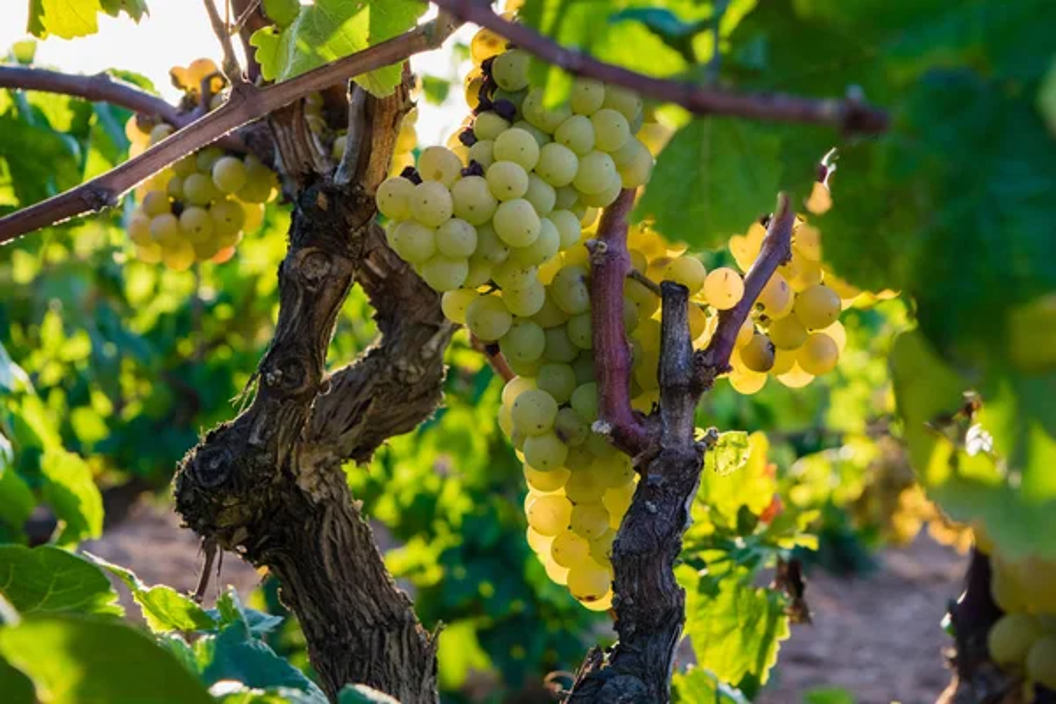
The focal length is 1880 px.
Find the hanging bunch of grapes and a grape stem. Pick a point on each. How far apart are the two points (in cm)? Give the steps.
Hanging bunch of grapes: pixel (196, 189), depth ≈ 79.6 cm
Grape stem: pixel (615, 330), depth ≈ 59.5 cm
Gap across the image ≈ 18.0 cm
Depth gap = 79.6 − 59.5 = 20.1 cm
Total distance = √(gap across the image² + depth gap²) = √(18.0² + 20.1²) = 27.0 cm
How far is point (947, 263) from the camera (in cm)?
40.5
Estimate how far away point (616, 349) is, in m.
0.593
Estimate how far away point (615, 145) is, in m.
0.588
